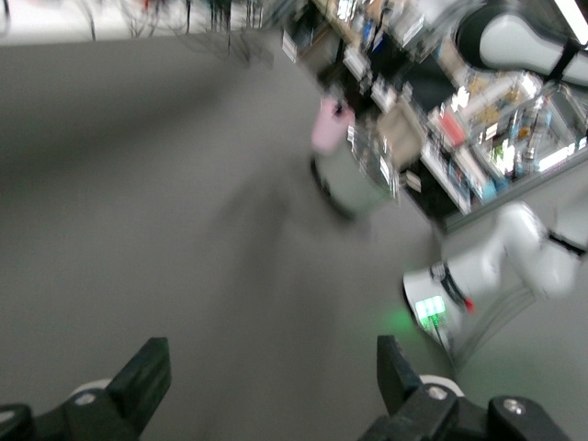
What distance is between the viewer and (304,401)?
0.564 meters

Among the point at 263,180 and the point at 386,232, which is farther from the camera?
the point at 386,232

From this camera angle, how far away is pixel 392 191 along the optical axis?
3.331ft

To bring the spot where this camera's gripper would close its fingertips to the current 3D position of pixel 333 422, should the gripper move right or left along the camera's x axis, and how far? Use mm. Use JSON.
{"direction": "right", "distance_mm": 71}

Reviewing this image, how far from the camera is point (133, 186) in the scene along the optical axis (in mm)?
536

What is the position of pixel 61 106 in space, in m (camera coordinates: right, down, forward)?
(-0.344, -0.172, 0.514)

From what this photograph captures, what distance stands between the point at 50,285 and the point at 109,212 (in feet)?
0.420

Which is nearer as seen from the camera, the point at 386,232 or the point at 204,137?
the point at 204,137

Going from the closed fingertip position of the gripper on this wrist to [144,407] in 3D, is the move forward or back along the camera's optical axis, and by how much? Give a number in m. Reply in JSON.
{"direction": "back", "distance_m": 0.038}

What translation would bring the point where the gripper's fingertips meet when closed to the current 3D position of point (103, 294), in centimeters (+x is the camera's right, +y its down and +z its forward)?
(-22.2, 2.2, 26.0)

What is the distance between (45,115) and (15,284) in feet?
0.828

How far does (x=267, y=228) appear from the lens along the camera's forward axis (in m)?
0.725

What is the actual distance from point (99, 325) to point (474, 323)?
1.025 meters

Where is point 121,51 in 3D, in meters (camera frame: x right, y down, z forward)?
(-0.332, -0.327, 0.669)

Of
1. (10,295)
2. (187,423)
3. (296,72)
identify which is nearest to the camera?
(10,295)

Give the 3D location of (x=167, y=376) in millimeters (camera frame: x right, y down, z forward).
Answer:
(-55, 65, 150)

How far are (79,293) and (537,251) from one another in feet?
3.030

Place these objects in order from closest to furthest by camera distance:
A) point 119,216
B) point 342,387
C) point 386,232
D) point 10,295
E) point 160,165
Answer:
point 10,295, point 119,216, point 160,165, point 342,387, point 386,232

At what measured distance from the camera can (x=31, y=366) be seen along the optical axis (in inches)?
13.49

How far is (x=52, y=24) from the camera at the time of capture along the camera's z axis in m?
0.588

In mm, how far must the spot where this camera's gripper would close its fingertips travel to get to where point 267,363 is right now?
416

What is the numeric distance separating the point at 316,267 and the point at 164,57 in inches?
22.10

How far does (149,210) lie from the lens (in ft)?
1.754

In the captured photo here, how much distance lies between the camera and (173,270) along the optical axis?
512mm

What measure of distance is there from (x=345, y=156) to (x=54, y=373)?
0.766 meters

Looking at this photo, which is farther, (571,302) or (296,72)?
(296,72)

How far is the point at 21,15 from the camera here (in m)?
0.553
